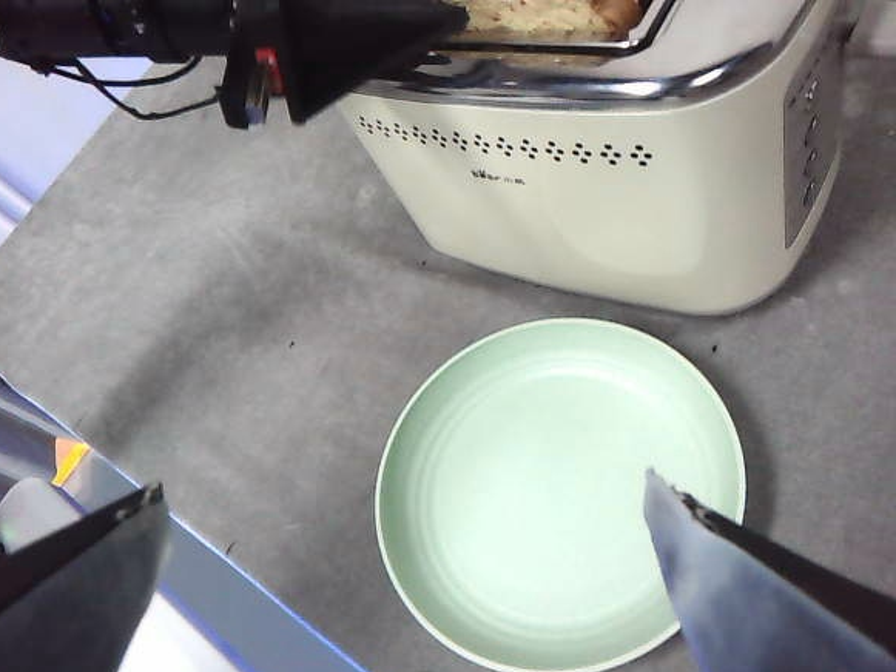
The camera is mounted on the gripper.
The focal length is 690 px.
Which lateral direction increases the gripper's distance from the toaster?
=> left
Is advancing the gripper 84 millimetres enough to take its fingertips past the toaster?
=> no
Relative to the plate at [517, 547], how far left/right, up/down and forward/back is the toaster at [651, 168], using the camera's directions?
=> right by 46 millimetres / up by 186 millimetres / back by 83 millimetres
